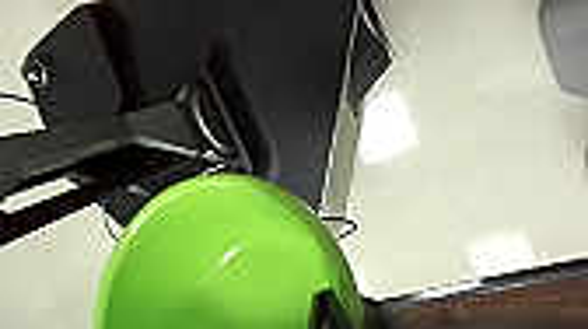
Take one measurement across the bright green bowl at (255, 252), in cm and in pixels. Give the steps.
Physical size ≈ 12.3 cm
Opposite edges: (113, 252), (341, 252)
Apparent size = 341 − 113 = 228 px
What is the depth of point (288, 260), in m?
0.195
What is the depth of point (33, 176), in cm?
27.2
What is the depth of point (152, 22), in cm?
55.9
